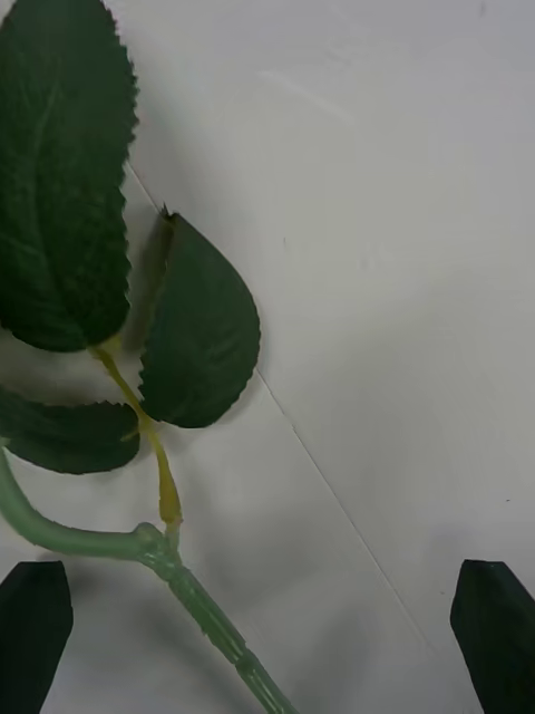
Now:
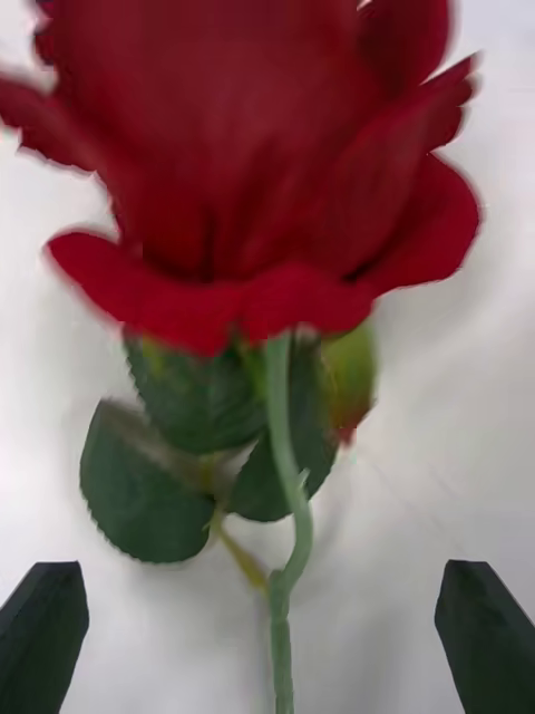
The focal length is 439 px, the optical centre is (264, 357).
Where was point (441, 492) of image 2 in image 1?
[341, 439]
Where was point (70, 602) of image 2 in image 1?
on the gripper
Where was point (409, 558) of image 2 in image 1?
[298, 506]
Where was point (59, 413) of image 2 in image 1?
out of view
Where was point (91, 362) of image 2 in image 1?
out of view
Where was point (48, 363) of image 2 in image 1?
out of view
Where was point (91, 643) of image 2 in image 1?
out of view
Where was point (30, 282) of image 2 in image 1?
out of view
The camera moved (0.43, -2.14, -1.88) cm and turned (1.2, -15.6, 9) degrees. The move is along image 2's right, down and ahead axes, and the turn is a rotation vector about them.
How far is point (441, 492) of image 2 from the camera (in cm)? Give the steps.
In image 1: (341, 439)
Lens distortion: small
With the camera's turn undone = (341, 439) rotated by (-1.2, 15.6, -9) degrees = (488, 433)
Disparity in y = 433 - 492 = -59 px
Pixels from centre = 433 - 357 = 76 px
Depth = (focal length × move down - pixels from centre × move ahead) / disparity = (439 × (-2.14) - 76 × (-1.88)) / (-59) = (-939.46 - (-142.88)) / (-59) = -796.58 / (-59) = 13.5 cm
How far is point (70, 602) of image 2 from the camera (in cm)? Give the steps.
In image 1: it moves with the camera, so can't triangulate
Depth by eye ≈ 9.9 cm
